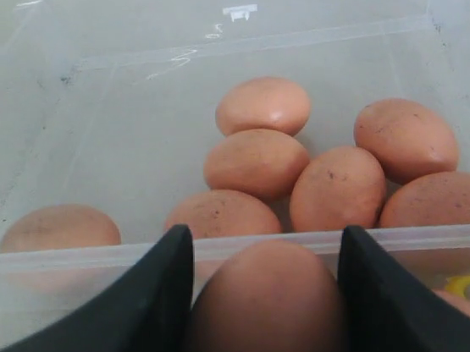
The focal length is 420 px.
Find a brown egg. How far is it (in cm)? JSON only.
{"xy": [409, 138], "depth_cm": 20.3}
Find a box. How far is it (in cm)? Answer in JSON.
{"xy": [117, 73], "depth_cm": 35.9}
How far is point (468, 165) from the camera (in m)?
0.239
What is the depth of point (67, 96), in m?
0.347
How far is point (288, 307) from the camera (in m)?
0.090
